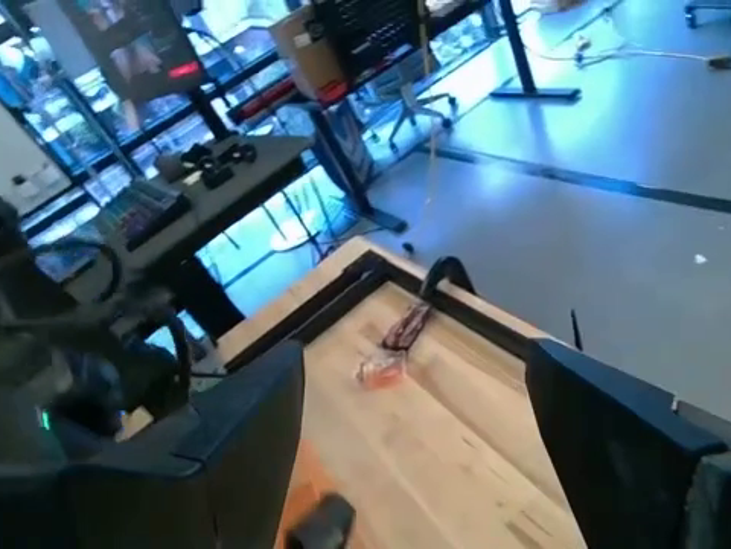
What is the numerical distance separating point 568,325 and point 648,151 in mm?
1117

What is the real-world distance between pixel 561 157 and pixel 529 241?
69.2cm

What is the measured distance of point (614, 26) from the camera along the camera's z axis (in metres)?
3.589

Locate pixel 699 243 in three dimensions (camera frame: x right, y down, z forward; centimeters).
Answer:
(117.7, -11.0, 169.7)

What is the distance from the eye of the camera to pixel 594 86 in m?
3.003

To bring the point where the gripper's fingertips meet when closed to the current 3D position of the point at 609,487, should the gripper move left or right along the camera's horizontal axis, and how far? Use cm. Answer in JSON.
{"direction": "right", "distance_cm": 2.5}

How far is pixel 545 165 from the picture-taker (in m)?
2.553

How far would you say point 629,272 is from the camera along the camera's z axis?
174.9 cm

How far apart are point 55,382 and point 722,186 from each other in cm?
225.4

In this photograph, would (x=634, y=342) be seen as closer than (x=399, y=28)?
Yes

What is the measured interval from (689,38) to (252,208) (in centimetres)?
318.3

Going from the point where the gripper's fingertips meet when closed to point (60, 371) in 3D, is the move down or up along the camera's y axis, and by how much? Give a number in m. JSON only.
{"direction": "down", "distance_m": 0.037}

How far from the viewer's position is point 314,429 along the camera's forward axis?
606mm

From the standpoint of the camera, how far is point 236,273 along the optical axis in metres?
3.106

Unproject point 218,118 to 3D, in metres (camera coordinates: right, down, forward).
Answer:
(-0.416, -0.443, 1.412)

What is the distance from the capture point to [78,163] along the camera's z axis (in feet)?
9.883

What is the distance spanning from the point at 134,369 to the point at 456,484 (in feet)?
1.282

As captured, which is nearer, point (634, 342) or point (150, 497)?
point (150, 497)

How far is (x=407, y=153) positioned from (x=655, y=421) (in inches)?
138.25

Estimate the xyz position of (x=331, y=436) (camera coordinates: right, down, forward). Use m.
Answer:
(-0.040, 0.192, 0.584)

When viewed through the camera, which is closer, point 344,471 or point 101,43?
point 344,471

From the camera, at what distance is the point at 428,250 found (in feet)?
8.008

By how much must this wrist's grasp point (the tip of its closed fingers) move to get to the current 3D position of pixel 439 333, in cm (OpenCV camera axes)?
(8.3, 5.7, 52.8)

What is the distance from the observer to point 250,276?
2.990 meters

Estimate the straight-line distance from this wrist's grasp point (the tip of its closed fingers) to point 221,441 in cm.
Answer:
5.6

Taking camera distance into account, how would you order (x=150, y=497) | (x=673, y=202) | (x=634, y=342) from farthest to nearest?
(x=673, y=202) > (x=634, y=342) > (x=150, y=497)

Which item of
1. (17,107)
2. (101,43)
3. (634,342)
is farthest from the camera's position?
(17,107)
